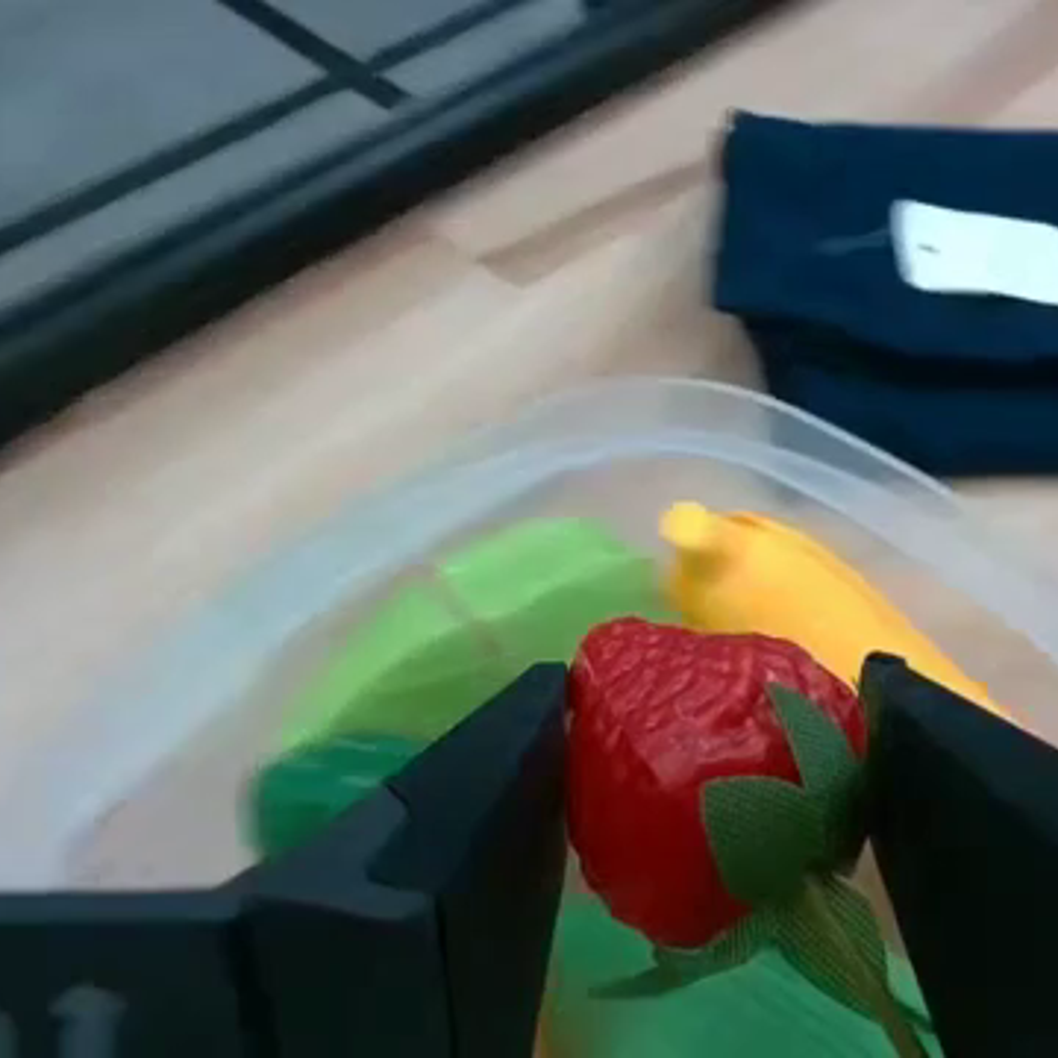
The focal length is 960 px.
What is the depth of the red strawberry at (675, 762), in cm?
9.9
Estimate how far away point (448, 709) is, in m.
0.14
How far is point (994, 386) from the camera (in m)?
0.24
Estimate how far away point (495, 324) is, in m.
0.26
